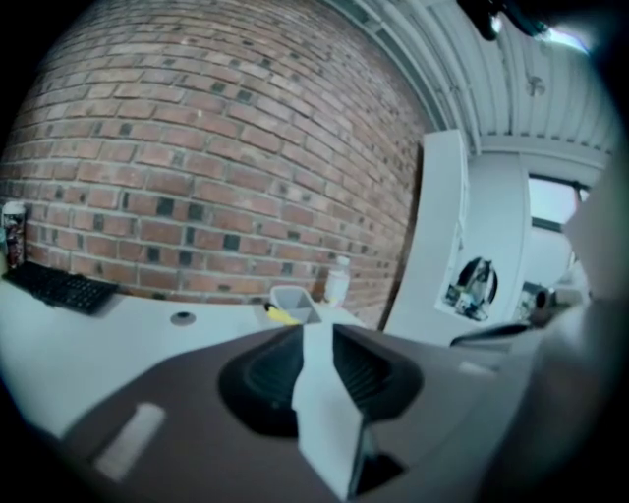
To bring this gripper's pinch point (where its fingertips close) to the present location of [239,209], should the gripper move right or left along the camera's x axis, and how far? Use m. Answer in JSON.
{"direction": "left", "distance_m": 0.201}

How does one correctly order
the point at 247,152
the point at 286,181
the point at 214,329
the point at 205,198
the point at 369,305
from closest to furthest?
1. the point at 214,329
2. the point at 205,198
3. the point at 247,152
4. the point at 286,181
5. the point at 369,305

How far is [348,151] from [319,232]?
33.1cm

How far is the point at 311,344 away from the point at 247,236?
1.005 feet

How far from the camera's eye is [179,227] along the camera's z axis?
0.272 m

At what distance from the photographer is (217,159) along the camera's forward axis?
0.285m

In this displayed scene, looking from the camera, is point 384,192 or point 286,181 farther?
point 384,192

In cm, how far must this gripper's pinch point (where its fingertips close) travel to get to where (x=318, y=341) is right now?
24.9

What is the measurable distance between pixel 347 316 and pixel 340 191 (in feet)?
1.421

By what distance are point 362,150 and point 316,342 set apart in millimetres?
688

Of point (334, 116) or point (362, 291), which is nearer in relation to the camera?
point (334, 116)

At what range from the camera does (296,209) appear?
0.431 m

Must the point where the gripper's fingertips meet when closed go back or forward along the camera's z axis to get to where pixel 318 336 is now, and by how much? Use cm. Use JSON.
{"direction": "forward", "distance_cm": 21.6}

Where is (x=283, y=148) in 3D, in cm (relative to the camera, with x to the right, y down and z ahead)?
(-9.0, -29.3, 36.5)

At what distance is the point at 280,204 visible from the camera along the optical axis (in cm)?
40.1

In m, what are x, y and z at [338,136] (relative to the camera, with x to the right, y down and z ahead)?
(0.083, -0.421, 0.452)

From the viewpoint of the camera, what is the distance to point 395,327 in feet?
2.678

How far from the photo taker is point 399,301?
0.828 meters

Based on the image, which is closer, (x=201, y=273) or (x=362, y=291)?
(x=201, y=273)

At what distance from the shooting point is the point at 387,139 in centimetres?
60.6

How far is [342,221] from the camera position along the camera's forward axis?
1.779 feet

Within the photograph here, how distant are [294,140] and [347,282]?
1.542 ft

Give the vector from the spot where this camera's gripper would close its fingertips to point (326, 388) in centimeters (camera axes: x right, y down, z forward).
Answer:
(1.0, 16.7, 7.9)

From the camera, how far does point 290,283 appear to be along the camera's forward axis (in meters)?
0.471

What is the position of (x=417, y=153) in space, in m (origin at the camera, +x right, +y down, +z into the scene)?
(0.719, -0.699, 0.813)

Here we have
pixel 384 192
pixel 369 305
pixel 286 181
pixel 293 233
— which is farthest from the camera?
pixel 369 305

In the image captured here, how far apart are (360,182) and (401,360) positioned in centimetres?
62.1
